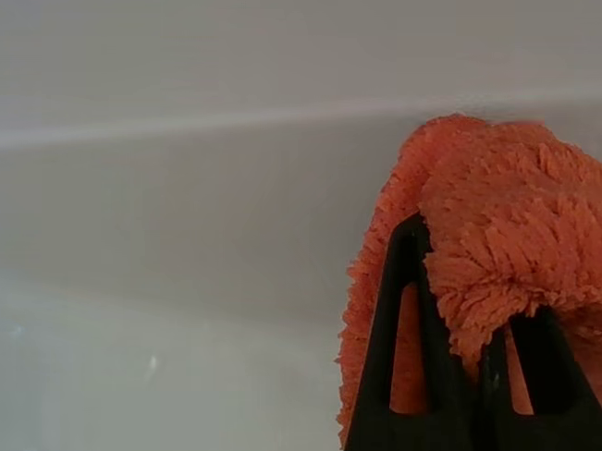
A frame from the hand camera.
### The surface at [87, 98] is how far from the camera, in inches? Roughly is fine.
8 inches

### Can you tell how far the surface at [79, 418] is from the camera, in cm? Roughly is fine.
24 centimetres

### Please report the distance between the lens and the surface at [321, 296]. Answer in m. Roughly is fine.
0.24 metres

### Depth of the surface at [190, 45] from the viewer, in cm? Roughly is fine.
21 centimetres

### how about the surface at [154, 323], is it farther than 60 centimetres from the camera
nope

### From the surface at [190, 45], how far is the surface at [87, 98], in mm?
37 millimetres

